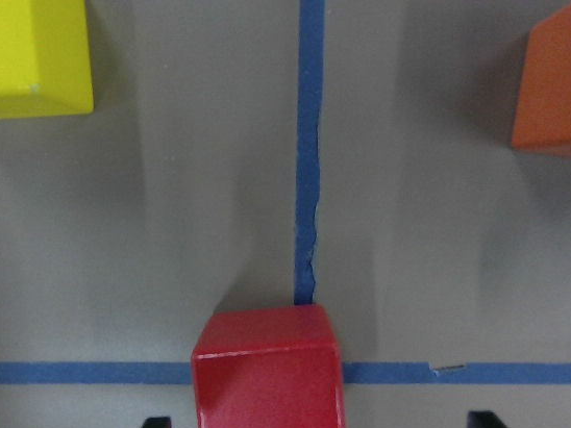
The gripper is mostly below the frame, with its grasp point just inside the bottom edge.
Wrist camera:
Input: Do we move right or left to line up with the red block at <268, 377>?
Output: left
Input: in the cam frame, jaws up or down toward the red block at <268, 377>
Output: up
